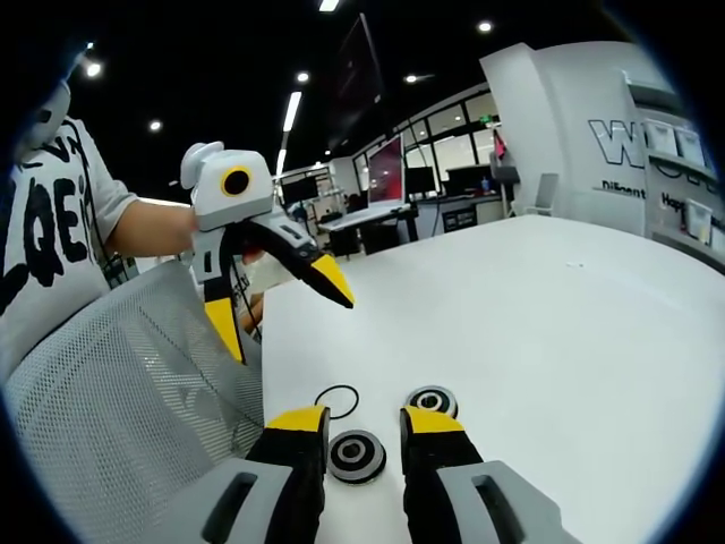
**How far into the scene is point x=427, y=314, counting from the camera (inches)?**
12.8 in

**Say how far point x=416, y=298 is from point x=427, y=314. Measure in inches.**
2.2 in

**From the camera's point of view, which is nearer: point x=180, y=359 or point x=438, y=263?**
point x=180, y=359

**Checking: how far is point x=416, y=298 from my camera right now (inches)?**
14.9 in

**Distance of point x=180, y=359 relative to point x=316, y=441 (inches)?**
8.0 in

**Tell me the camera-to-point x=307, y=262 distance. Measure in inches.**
7.6 in

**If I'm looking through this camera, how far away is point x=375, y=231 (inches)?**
95.8 in

